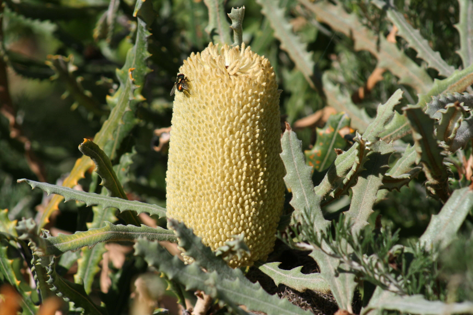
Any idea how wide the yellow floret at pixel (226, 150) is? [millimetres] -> 62 mm
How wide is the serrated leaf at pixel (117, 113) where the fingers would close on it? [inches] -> 0.9 in
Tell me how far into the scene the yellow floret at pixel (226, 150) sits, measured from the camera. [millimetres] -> 324 mm
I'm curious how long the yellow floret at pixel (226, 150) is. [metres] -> 0.123 m
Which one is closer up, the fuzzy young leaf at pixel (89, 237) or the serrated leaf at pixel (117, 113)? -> The fuzzy young leaf
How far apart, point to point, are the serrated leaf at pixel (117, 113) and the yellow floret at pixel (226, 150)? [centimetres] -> 10.8 cm
